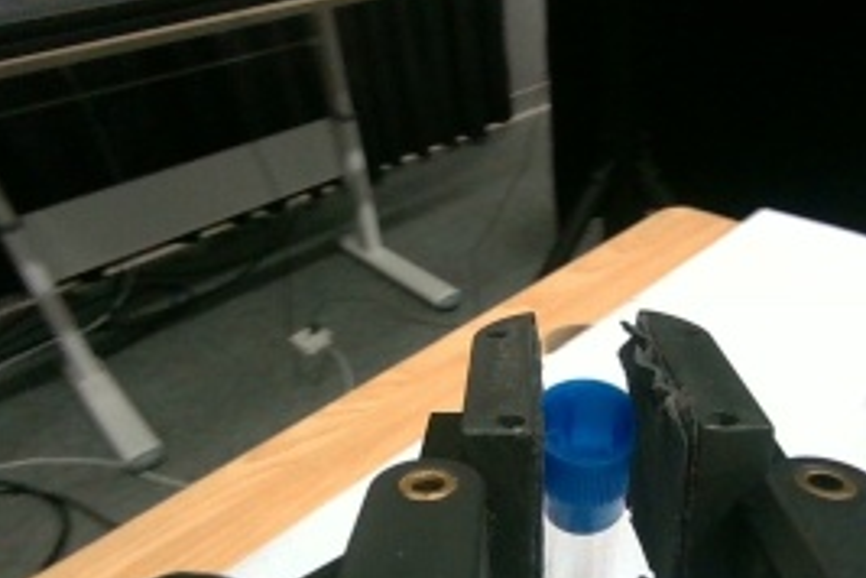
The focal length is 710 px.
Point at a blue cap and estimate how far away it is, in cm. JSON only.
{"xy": [588, 407], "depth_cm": 9.5}
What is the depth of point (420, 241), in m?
2.011
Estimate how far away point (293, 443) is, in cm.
46.6
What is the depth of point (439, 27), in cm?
231.0
